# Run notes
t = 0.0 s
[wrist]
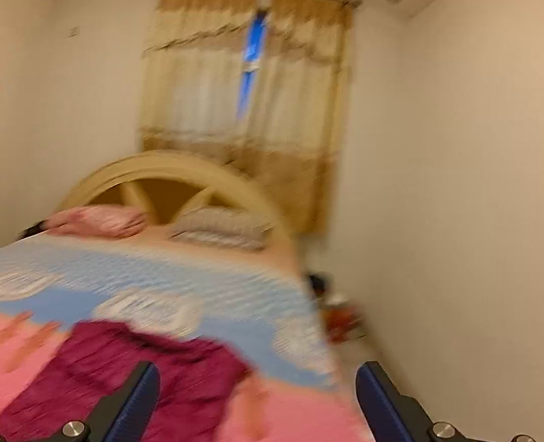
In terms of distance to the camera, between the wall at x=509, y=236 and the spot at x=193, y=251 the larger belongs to the spot at x=193, y=251.
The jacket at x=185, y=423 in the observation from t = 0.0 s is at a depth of 0.5 meters.
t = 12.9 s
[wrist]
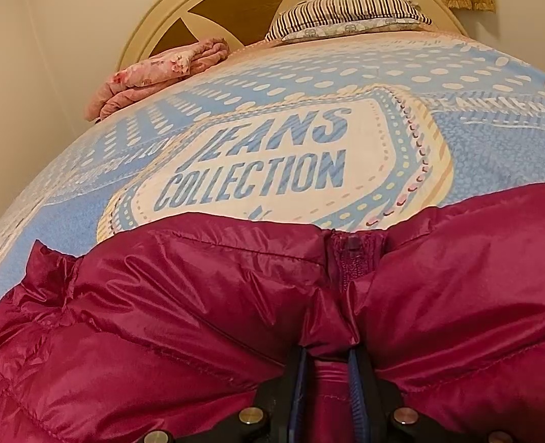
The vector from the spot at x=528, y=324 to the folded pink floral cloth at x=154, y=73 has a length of 1.2 meters.
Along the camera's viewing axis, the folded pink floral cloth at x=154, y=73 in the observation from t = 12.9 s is 1.0 meters out.
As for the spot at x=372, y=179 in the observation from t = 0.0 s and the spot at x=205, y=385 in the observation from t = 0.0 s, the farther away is the spot at x=372, y=179 in the observation from t = 0.0 s.
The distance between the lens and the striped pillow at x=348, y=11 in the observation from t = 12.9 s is 0.9 meters.
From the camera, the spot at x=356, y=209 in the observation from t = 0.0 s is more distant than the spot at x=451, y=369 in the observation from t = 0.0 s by 1.0 meters.
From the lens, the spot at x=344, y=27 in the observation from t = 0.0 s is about 2.0 meters away.
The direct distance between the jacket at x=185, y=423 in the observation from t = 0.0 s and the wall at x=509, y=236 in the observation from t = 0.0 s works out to 1.3 meters.
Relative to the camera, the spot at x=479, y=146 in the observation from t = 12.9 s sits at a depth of 0.2 meters.
